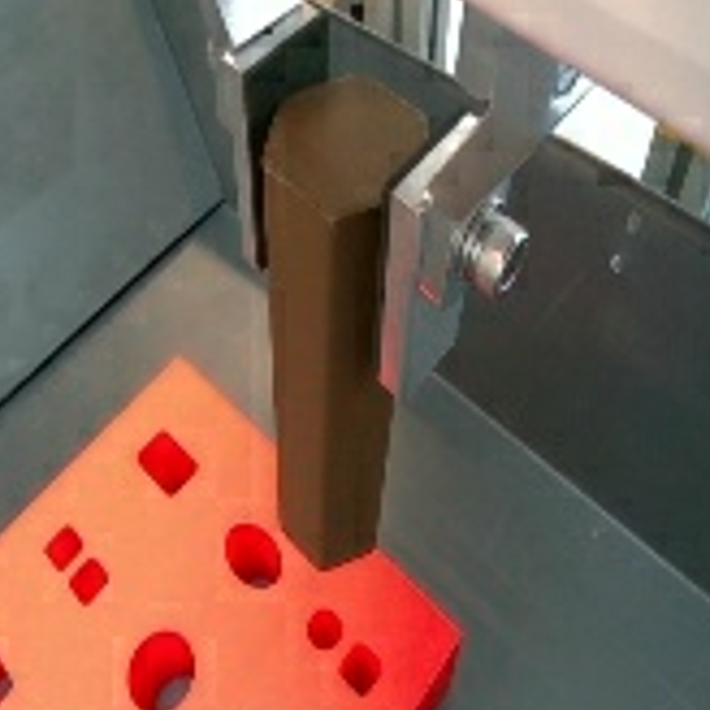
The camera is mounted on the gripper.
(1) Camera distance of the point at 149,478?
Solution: In camera coordinates, the point at 149,478 has a depth of 0.401 m.
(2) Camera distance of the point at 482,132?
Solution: In camera coordinates, the point at 482,132 has a depth of 0.115 m.
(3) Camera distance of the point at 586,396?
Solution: In camera coordinates, the point at 586,396 has a depth of 0.419 m.
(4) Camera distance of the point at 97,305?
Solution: In camera coordinates, the point at 97,305 has a depth of 0.535 m.
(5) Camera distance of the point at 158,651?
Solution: In camera coordinates, the point at 158,651 has a depth of 0.358 m.
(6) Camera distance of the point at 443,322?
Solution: In camera coordinates, the point at 443,322 has a depth of 0.136 m.
